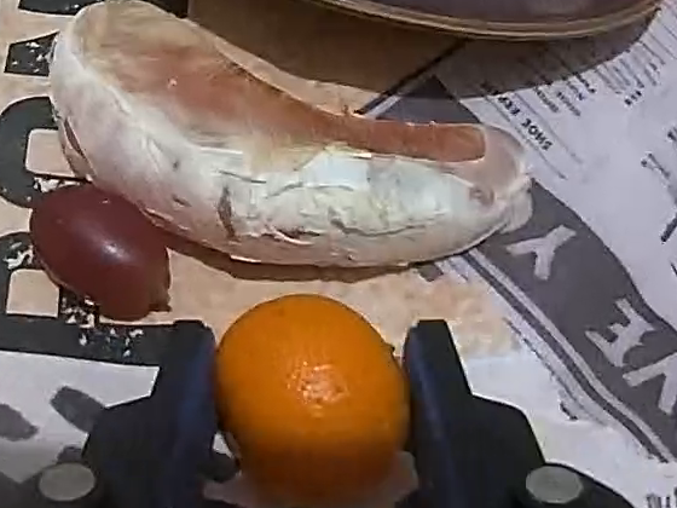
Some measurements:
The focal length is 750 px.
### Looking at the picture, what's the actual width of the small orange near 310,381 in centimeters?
2.7 centimeters

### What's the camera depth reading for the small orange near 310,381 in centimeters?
10.2 centimeters

